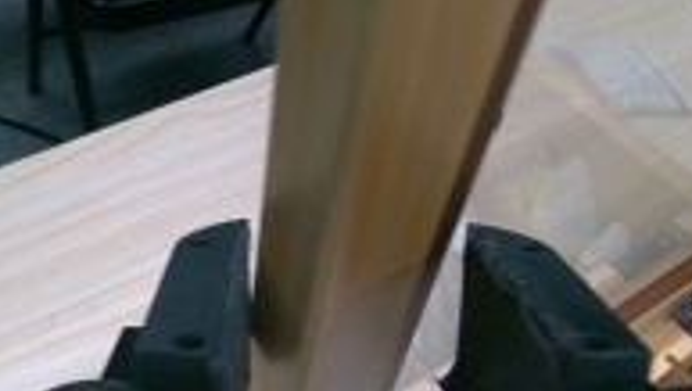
Could you work out the distance between the surface at (23, 374) and the surface at (155, 342) in cm? Reply in plain English. -> Roughly 24.9 centimetres.
What's the range from the camera to the surface at (23, 374) in cm? Reply in plain English. -> 29.3 centimetres.
The surface at (16, 335) and the surface at (195, 263): which of them is farther from the lens? Reply in plain English. -> That would be the surface at (16, 335).
